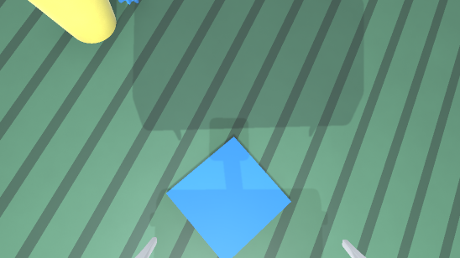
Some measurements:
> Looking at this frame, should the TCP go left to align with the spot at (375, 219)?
No
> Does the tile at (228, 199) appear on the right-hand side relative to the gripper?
No
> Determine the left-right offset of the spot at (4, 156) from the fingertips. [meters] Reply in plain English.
Relative to the jaws, the side-to-side position of the spot at (4, 156) is 0.232 meters to the left.
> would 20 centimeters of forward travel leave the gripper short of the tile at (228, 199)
No
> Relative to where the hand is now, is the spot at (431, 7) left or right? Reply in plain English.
Horizontally, the spot at (431, 7) is offset from the gripper to the right.
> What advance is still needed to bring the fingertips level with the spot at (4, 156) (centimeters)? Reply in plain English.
The along-axis distance from the fingertips to the spot at (4, 156) works out to 9.7 centimeters.
